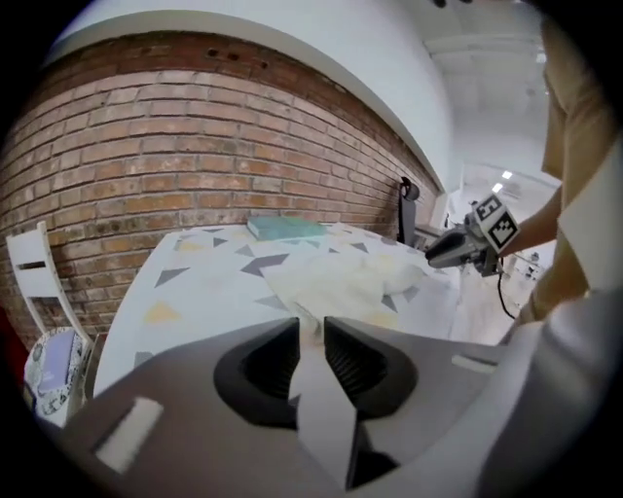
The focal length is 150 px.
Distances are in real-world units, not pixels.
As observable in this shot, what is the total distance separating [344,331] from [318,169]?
65.2 cm

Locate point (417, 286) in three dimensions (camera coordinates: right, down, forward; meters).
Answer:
(0.218, 0.081, 0.261)

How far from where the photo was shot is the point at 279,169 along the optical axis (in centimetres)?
50.6

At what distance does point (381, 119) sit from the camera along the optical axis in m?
0.684

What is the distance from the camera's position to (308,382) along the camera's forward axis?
9.6 centimetres

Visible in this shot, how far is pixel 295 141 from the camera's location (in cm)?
49.3

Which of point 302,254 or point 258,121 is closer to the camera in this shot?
point 302,254

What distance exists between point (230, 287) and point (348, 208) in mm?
747

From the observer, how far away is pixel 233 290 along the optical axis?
192 millimetres

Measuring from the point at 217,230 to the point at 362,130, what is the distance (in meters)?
0.856

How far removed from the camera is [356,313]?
18.3 cm

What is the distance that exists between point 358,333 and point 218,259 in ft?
0.946

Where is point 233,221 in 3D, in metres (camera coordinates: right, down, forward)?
(-0.282, -0.094, 0.477)

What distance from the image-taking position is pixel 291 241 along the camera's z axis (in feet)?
1.378

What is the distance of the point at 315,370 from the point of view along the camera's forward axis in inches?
4.24

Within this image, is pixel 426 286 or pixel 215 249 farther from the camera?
pixel 215 249

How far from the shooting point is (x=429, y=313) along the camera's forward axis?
18.5 cm

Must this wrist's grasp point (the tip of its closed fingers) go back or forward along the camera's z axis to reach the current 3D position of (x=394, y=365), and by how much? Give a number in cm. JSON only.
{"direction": "back", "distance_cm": 6.5}

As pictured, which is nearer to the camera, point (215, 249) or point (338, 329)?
point (338, 329)

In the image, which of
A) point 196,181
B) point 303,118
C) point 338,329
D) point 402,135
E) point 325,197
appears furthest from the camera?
point 402,135

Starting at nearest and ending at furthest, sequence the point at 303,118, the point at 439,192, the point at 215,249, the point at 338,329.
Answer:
the point at 338,329 < the point at 215,249 < the point at 303,118 < the point at 439,192

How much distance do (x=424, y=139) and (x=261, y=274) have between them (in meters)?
1.489

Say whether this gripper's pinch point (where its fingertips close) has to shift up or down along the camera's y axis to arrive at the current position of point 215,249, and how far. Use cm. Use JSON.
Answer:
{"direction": "up", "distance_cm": 4.9}

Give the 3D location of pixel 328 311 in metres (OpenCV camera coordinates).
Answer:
(0.021, 0.084, 0.182)

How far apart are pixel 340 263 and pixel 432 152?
1616 mm

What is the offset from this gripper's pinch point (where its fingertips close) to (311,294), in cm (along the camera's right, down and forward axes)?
(-0.9, 1.6, 10.3)

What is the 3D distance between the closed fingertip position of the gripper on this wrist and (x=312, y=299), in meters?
0.096
